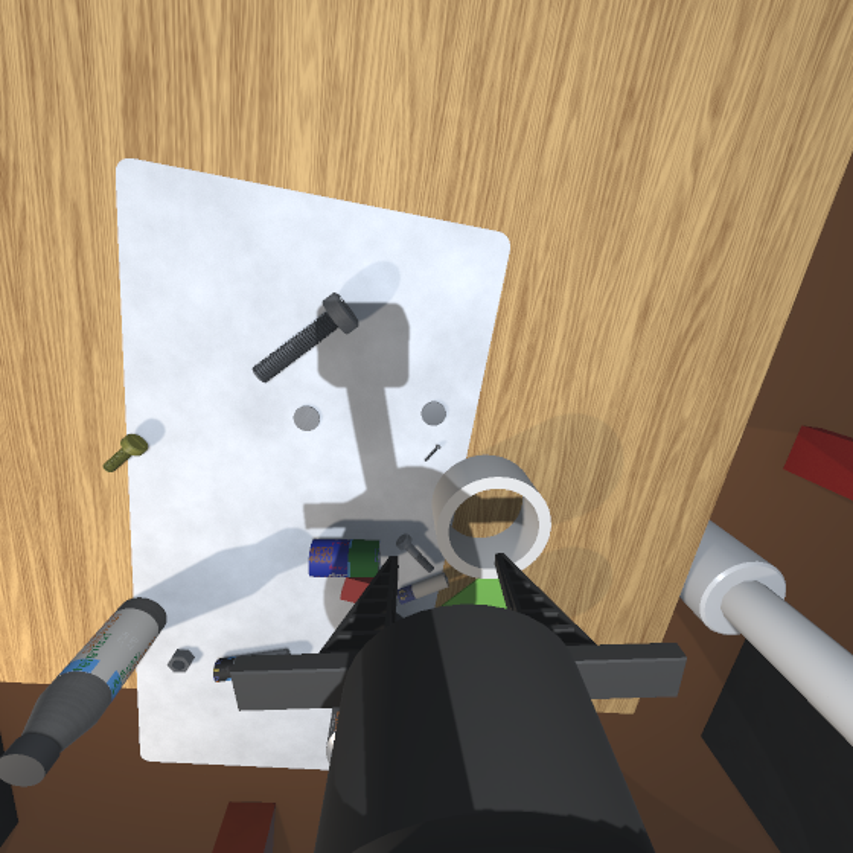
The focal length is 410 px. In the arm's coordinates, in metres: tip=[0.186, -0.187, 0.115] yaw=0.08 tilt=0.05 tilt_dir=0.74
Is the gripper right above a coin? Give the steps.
Coin: pixel (433, 413)
Where the gripper would land: (420, 417)
Error right in the image ≈ 0.011 m
Error up in the image ≈ 0.004 m
Image right, in the arm's axes = (cos(yaw), sin(yaw)) = (cos(0.08), sin(0.08)) = (0.997, 0.080)
Image up, in the arm's axes = (-sin(yaw), cos(yaw)) = (-0.080, 0.997)
Move = error right · image right + error up · image up = 0.011 · (0.997, 0.080) + 0.004 · (-0.080, 0.997) = (0.011, 0.005) m
New position = tip + move = (0.186, -0.187) + (0.011, 0.005) = (0.197, -0.182) m
Length of the move = √(0.011² + 0.005²) = 0.012 m
Lined up (within 0.02 m)? 0.012 < 0.02, so yes
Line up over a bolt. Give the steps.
Bolt: pixel (308, 337)
Where the gripper would land: (420, 417)
Error right in the image ≈ -0.085 m
Error up in the image ≈ 0.072 m
Image right, in the arm's axes = (cos(yaw), sin(yaw)) = (cos(0.08), sin(0.08)) = (0.997, 0.080)
Image up, in the arm's axes = (-sin(yaw), cos(yaw)) = (-0.080, 0.997)
Move = error right · image right + error up · image up = -0.085 · (0.997, 0.080) + 0.072 · (-0.080, 0.997) = (-0.091, 0.065) m
New position = tip + move = (0.186, -0.187) + (-0.091, 0.065) = (0.095, -0.122) m
Length of the move = √((-0.091)² + 0.065²) = 0.112 m
Lined up to begin with (within 0.02 m)? 0.112 ≥ 0.02, so no
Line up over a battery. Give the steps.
Battery: pixel (345, 558)
Where the gripper would land: (420, 417)
Error right in the image ≈ -0.070 m
Error up in the image ≈ -0.117 m
Image right, in the arm's axes = (cos(yaw), sin(yaw)) = (cos(0.08), sin(0.08)) = (0.997, 0.080)
Image up, in the arm's axes = (-sin(yaw), cos(yaw)) = (-0.080, 0.997)
Move = error right · image right + error up · image up = -0.070 · (0.997, 0.080) + (-0.117) · (-0.080, 0.997) = (-0.060, -0.122) m
New position = tip + move = (0.186, -0.187) + (-0.060, -0.122) = (0.126, -0.309) m
Length of the move = √((-0.060)² + (-0.122)²) = 0.136 m
Lined up to begin with (within 0.02 m)? 0.136 ≥ 0.02, so no
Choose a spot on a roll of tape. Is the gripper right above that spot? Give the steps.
Roll of tape: pixel (507, 541)
Where the gripper would land: (420, 417)
Error right in the image ≈ 0.078 m
Error up in the image ≈ -0.117 m
Image right, in the arm's axes = (cos(yaw), sin(yaw)) = (cos(0.08), sin(0.08)) = (0.997, 0.080)
Image up, in the arm's axes = (-sin(yaw), cos(yaw)) = (-0.080, 0.997)
Move = error right · image right + error up · image up = 0.078 · (0.997, 0.080) + (-0.117) · (-0.080, 0.997) = (0.087, -0.110) m
New position = tip + move = (0.186, -0.187) + (0.087, -0.110) = (0.273, -0.297) m
Length of the move = √(0.087² + (-0.110)²) = 0.140 m
Lined up (within 0.02 m)? 0.140 ≥ 0.02, so no
